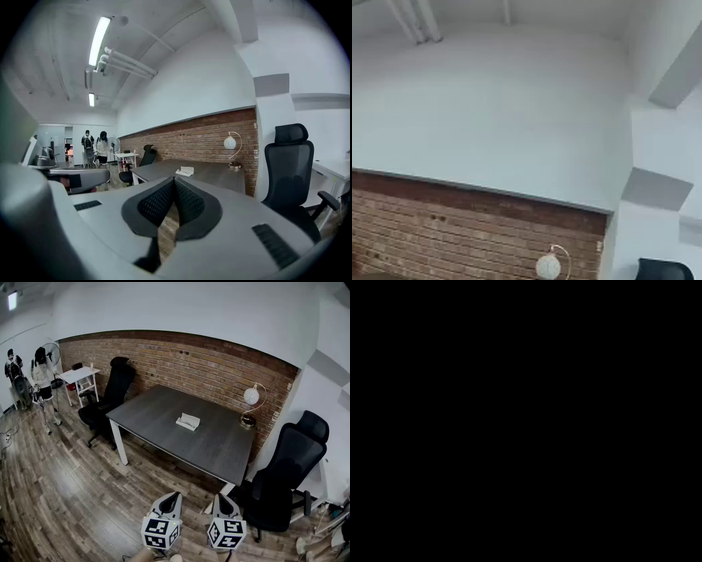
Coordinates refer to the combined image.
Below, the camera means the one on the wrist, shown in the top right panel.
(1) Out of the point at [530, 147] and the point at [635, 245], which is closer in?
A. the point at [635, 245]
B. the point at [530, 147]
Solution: A. the point at [635, 245]
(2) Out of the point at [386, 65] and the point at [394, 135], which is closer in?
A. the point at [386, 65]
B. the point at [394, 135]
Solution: B. the point at [394, 135]
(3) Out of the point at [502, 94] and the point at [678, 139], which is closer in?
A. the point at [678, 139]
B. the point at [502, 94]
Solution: A. the point at [678, 139]
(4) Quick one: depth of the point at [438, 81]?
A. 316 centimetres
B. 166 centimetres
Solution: B. 166 centimetres
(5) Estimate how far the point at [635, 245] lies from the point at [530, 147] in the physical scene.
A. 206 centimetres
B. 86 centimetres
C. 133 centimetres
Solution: B. 86 centimetres
